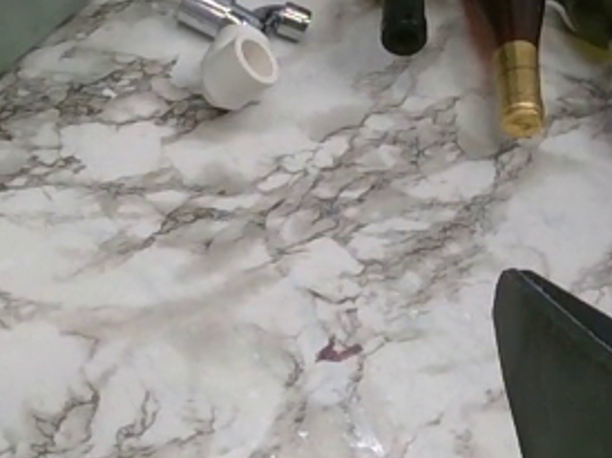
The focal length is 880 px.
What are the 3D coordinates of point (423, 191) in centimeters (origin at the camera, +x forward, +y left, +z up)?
(54.8, -7.2, 2.4)

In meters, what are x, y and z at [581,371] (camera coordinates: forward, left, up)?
(0.111, -0.034, -0.018)

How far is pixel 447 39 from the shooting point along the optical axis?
0.643m

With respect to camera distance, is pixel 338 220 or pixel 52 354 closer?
pixel 52 354

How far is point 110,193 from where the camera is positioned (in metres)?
0.468

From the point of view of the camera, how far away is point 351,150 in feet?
1.792

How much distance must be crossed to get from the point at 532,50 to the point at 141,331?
0.329 m

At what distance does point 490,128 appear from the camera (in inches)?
23.73

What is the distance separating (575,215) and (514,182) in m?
0.045

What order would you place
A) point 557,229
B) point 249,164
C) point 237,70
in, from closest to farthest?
point 237,70 < point 249,164 < point 557,229

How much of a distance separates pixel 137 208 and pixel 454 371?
0.192 metres

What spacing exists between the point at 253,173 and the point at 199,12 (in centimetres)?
11.5

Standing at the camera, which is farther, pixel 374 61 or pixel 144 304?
pixel 374 61

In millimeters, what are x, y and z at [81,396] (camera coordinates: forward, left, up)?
(402, 103, -76)

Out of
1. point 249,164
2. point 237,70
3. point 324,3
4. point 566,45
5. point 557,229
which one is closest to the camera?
point 237,70

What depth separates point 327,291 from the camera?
0.480m

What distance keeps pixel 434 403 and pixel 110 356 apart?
0.555ft

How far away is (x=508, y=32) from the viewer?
598 millimetres

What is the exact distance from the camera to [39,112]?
1.580ft

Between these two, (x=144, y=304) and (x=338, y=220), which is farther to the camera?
(x=338, y=220)

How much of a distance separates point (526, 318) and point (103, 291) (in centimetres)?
32.9

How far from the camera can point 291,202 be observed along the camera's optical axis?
50.7cm

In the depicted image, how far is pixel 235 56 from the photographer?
0.479 m
